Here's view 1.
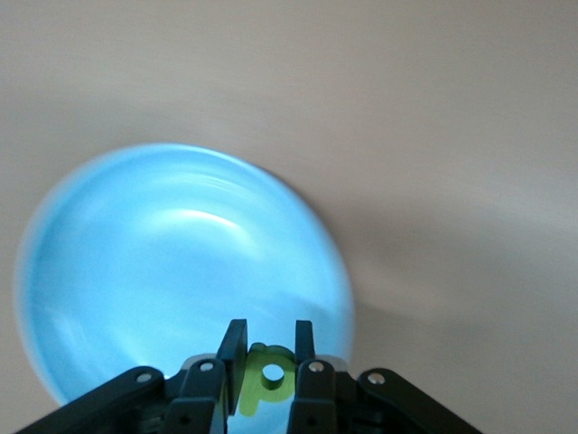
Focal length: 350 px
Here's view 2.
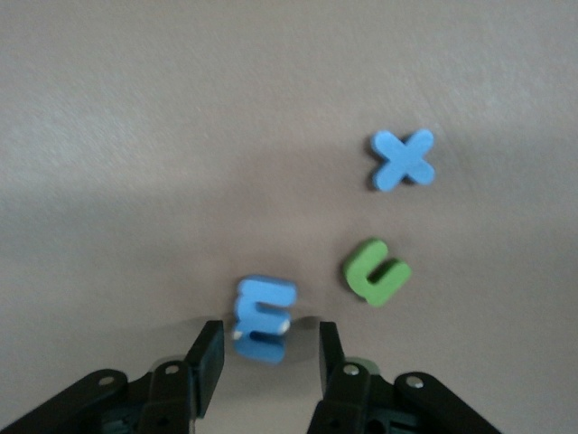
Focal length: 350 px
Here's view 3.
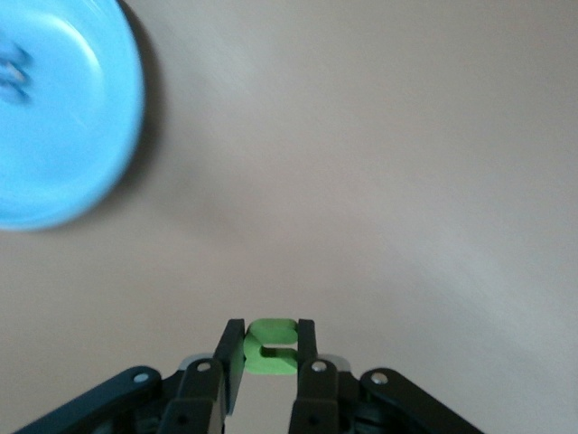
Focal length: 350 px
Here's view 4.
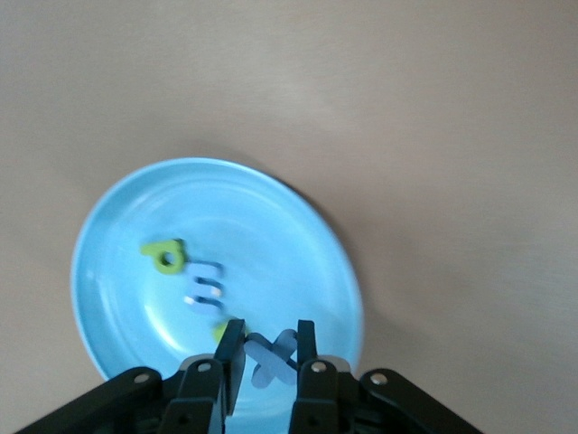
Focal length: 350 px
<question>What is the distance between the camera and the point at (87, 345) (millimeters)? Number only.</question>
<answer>243</answer>
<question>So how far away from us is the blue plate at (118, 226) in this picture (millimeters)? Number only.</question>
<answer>235</answer>
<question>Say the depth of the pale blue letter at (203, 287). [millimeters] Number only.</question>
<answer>236</answer>
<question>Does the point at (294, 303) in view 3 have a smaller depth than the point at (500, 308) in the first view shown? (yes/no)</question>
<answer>no</answer>
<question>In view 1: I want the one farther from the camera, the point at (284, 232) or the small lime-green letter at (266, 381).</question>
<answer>point at (284, 232)</answer>
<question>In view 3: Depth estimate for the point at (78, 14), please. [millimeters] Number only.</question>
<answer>236</answer>
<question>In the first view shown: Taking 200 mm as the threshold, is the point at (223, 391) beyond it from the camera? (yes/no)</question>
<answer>no</answer>
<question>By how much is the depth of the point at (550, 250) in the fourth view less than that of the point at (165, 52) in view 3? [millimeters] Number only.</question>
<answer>48</answer>
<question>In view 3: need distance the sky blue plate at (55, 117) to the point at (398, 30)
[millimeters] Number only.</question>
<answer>251</answer>
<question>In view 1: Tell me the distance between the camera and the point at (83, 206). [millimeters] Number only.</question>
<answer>206</answer>
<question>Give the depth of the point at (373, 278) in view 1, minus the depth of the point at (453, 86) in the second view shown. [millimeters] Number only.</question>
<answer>70</answer>
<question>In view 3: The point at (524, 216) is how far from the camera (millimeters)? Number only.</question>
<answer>260</answer>
